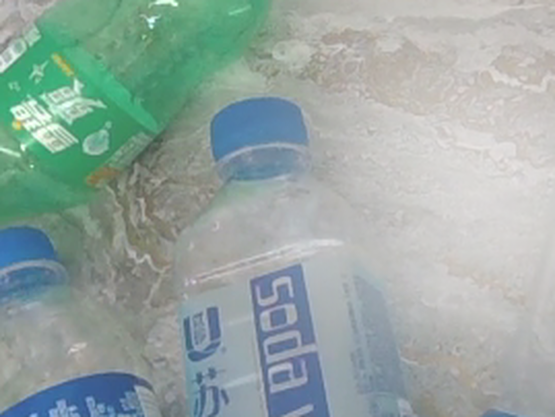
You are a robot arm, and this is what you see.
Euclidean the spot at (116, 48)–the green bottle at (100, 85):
1.4 cm
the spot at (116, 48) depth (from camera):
27.8 cm
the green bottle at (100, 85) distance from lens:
27.9 cm
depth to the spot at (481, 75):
28.2 cm
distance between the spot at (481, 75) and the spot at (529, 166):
3.9 cm
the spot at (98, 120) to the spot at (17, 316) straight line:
6.8 cm
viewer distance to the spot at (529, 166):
26.7 cm
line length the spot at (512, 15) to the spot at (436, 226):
8.4 cm
